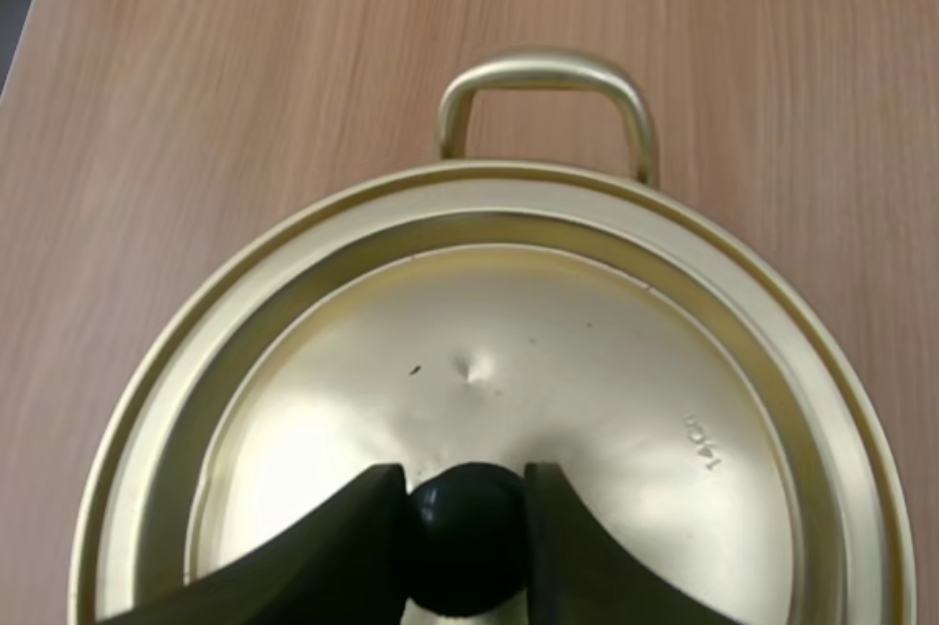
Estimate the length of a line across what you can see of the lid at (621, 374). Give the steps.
True size ≈ 15.1 cm
Edges: (172, 322), (869, 404)
Apparent size = √((869 - 172)² + (404 - 322)²) = 702 px
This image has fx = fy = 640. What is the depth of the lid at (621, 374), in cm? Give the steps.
Distance from the camera = focal length · true size / apparent size = 640 · 15.1 / 702 = 13.8 cm
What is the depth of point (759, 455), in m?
0.132
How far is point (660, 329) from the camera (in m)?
0.140
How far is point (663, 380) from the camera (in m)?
0.138
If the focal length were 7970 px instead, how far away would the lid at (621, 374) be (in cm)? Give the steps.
Distance from the camera = focal length · true size / apparent size = 7970 · 15.1 / 702 = 171.4 cm
